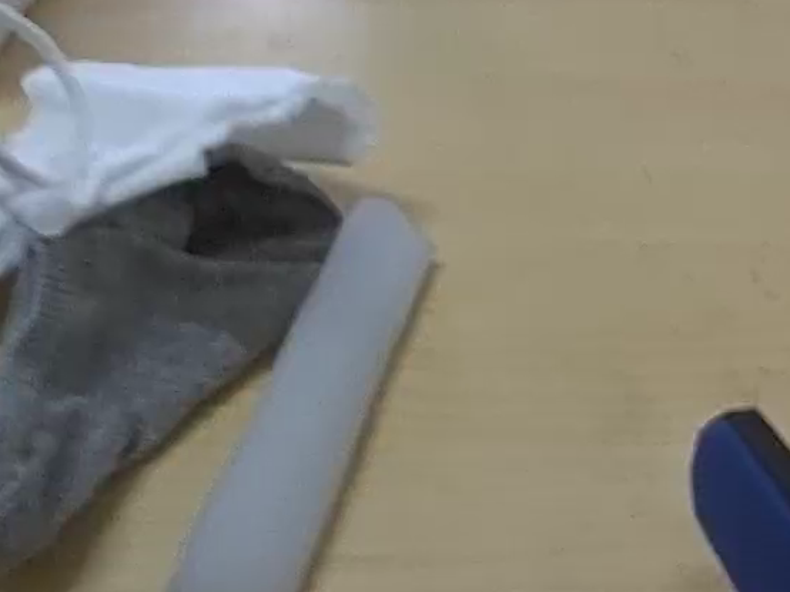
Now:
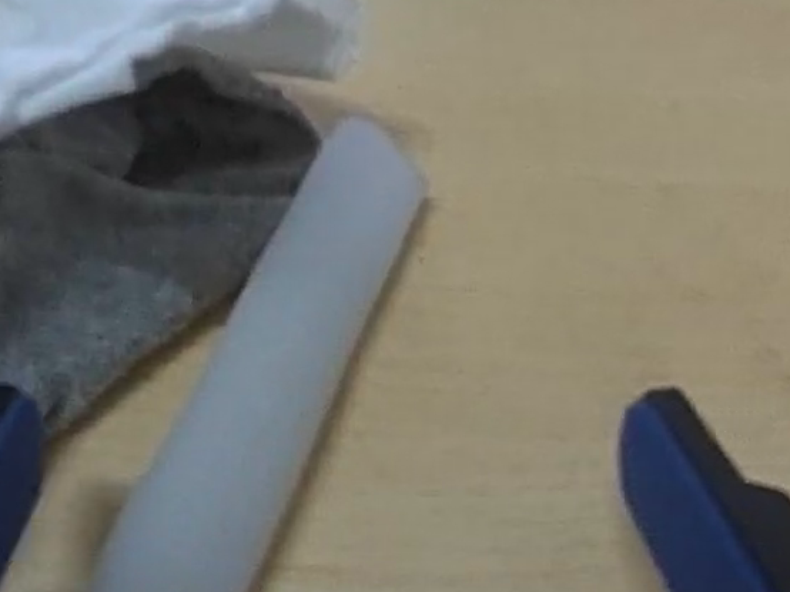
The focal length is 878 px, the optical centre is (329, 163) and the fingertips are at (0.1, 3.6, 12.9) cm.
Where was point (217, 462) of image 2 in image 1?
[274, 474]
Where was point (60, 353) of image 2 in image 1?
[136, 395]
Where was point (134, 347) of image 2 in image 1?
[197, 389]
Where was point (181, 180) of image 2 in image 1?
[227, 251]
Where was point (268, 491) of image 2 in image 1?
[317, 496]
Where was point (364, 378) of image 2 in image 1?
[388, 407]
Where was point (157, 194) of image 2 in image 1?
[211, 263]
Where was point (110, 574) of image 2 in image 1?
[189, 569]
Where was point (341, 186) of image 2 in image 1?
[362, 253]
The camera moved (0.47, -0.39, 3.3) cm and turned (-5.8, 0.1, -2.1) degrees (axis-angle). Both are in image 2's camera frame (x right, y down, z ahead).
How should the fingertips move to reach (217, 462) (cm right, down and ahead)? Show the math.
Same point in image 1: (274, 474)
Lens distortion: small
With the camera's turn undone = (274, 474) rotated by (5.8, -0.1, 2.1) degrees = (265, 375)
Shift in y = 375 - 462 = -87 px
Pixels from centre = 375 - 163 = 212 px
Depth = (focal length * move down - pixels from centre * move ahead) / shift = (878 * (-0.39) - 212 * 3.3) / (-87) = (-342.42 - 699.6) / (-87) = -1042.02 / (-87) = 12.0 cm
Right of the camera: about -1.6 cm
Down from the camera: about 4.3 cm
From the fingertips = (right, down, depth) - fingertips = (-1.6, 4.3, 12.0) - (0.1, 3.6, 12.9) = (-1.7, 0.7, -0.9) cm
Would the fingertips close on that exact spot? yes
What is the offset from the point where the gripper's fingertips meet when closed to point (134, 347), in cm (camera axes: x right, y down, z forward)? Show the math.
Same point in image 1: (197, 389)
Lens distortion: small
With the camera's turn undone = (197, 389) rotated by (5.8, -0.1, 2.1) degrees = (192, 292)
Shift in x = 192 - 134 = 58 px
Pixels from centre = 192 - 329 = -137 px
Depth = (focal length * move right - pixels from centre * move ahead) / shift = (878 * 0.47 - (-137) * 3.3) / 58 = (412.66 - (-452.1)) / 58 = 864.76 / 58 = 14.9 cm
Right of the camera = (x - centre x) * depth / focal length = (134 - 329) * 14.9 / 878 = -3.3 cm
Down from the camera = (y - centre y) * depth / focal length = (347 - 163) * 14.9 / 878 = 3.1 cm
From the fingertips = (right, down, depth) - fingertips = (-3.3, 3.1, 14.9) - (0.1, 3.6, 12.9) = (-3.4, -0.5, 2.0) cm
Would the fingertips close on that exact spot? no
